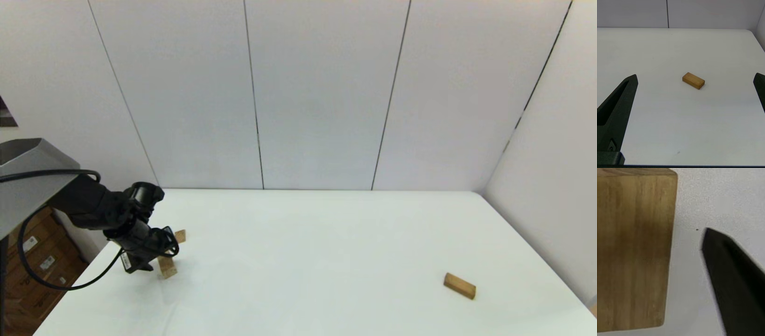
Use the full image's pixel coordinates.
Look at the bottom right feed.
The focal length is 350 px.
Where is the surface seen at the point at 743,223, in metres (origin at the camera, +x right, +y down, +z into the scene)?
(0.027, -0.013, 0.172)

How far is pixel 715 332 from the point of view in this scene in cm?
19.4

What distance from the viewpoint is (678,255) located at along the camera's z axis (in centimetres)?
16.6

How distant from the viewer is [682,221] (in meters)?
0.159

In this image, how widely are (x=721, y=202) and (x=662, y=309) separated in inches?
2.25

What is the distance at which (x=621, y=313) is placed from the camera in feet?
0.426

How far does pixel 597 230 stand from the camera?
0.113 meters

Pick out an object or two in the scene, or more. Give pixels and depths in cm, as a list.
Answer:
- arched block [628,245]: 11.9 cm

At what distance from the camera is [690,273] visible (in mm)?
172

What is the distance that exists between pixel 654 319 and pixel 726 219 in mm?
60

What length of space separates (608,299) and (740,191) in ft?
0.255

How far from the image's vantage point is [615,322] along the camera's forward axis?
0.131m

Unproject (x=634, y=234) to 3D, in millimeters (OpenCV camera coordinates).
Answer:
(-16, -6, 119)

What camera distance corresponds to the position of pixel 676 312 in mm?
179

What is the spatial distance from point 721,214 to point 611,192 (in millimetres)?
68
